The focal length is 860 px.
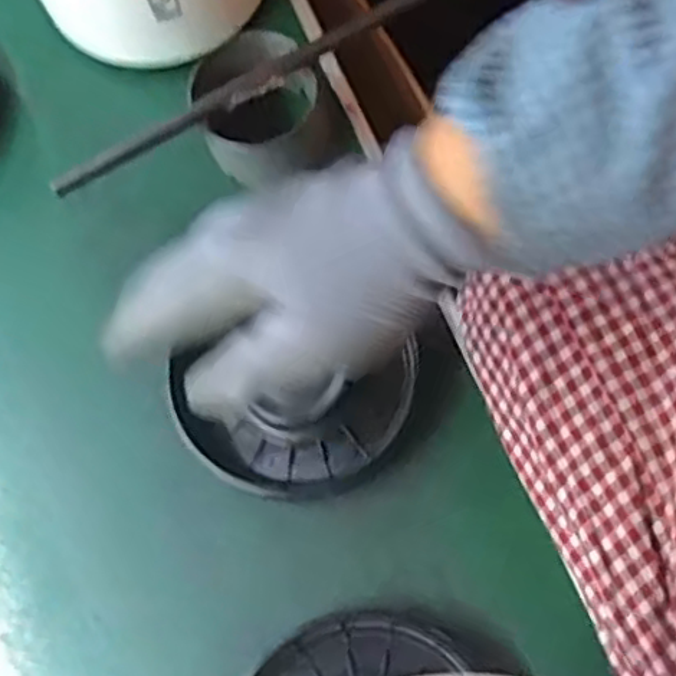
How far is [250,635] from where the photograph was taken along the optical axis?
466mm

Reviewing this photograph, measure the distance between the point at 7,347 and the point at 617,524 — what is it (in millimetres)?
366

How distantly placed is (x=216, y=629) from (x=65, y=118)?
33.1 cm

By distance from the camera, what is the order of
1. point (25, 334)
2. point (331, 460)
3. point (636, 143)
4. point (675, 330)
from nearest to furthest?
1. point (636, 143)
2. point (675, 330)
3. point (331, 460)
4. point (25, 334)

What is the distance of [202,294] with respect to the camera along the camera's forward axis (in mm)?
332

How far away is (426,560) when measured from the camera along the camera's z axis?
469 mm

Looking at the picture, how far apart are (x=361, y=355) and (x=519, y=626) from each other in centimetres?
22.9

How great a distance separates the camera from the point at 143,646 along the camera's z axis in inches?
18.44

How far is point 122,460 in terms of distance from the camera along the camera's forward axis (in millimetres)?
507

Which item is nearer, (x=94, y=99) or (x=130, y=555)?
(x=130, y=555)

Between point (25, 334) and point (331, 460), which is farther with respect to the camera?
point (25, 334)

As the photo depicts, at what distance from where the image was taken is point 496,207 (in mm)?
281

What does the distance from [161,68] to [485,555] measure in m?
0.36

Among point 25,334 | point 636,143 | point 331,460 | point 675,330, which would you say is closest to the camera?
point 636,143

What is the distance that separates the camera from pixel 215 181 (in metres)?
0.53

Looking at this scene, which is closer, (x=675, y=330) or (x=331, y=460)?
(x=675, y=330)

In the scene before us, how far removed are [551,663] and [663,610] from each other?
0.09 meters

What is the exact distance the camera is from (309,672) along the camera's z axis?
0.45 metres

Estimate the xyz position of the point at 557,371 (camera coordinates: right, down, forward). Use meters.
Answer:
(0.111, 0.017, 0.423)

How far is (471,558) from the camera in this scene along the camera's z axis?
0.47 meters

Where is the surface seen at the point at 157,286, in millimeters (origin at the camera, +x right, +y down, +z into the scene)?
(-71, -20, 357)

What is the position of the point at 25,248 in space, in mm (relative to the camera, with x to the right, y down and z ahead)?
(-188, -53, 555)

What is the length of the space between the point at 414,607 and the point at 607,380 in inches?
6.38
